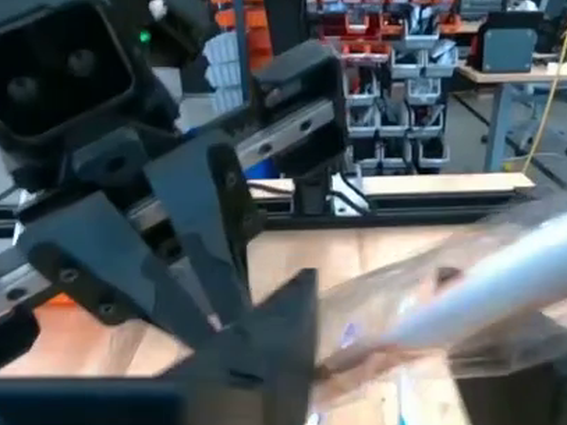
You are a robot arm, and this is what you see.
Give the depth of the spot at pixel (x=224, y=49) relative to the camera. Use cm.
Answer: ~262.0 centimeters.
the depth at the spot at pixel (x=114, y=252) in cm?
Answer: ~14.6 centimeters.
Estimate the camera's range to the spot at pixel (x=53, y=91). Use cm.
Answer: ~14.9 centimeters.
Say how far the spot at pixel (x=114, y=252) is from the spot at pixel (x=224, y=49). Use cm.
Answer: ~266.3 centimeters.
In three-dimensional space, how far apart are the spot at pixel (x=429, y=60) and the spot at pixel (x=116, y=81) in cm?
Answer: ~211.1 centimeters.
Which one's nearer, the spot at pixel (x=429, y=60) or the spot at pixel (x=116, y=81)?
Answer: The spot at pixel (x=116, y=81).
